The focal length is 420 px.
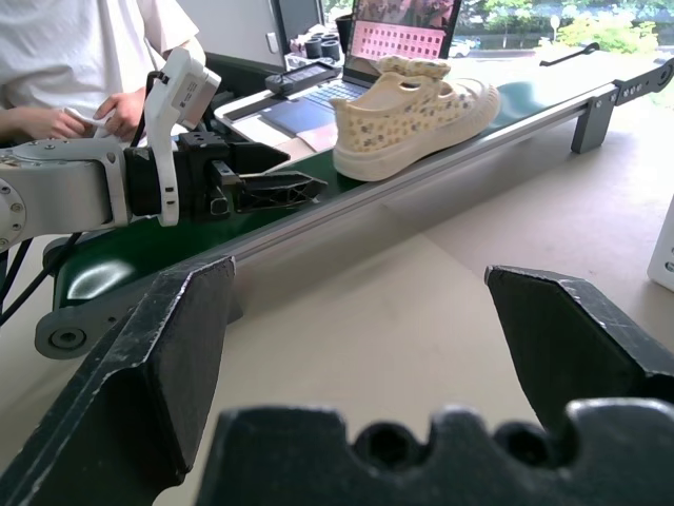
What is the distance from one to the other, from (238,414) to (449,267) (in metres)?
0.335

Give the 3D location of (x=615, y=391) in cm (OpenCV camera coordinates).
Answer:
(4.3, 2.1, 6.2)

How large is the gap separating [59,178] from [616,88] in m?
0.519

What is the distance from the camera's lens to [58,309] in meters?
0.281

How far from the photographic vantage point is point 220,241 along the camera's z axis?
1.028ft

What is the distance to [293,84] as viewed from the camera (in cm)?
87.0

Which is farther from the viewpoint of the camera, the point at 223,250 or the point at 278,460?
the point at 223,250

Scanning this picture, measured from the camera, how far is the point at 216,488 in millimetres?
42

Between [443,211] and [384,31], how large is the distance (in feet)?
1.859

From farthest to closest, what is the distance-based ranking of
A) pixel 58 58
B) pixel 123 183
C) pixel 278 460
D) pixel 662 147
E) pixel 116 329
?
pixel 58 58 > pixel 662 147 > pixel 123 183 > pixel 116 329 > pixel 278 460

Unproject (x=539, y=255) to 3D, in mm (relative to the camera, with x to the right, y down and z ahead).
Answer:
(180, 2, 356)

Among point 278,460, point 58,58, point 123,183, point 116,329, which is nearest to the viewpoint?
point 278,460

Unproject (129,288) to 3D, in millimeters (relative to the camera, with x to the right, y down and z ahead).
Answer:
(-140, 24, 288)

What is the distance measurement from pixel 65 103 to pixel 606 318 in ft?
3.529

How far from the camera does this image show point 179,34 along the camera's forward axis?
0.957 meters

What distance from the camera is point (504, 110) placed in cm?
41.4

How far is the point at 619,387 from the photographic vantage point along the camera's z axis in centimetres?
6.1

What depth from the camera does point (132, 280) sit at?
0.295 metres

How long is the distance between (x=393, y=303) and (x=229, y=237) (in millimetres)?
142

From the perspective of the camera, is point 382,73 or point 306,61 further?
point 306,61

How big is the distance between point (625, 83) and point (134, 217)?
1.665ft

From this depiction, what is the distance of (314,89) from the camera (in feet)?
2.836
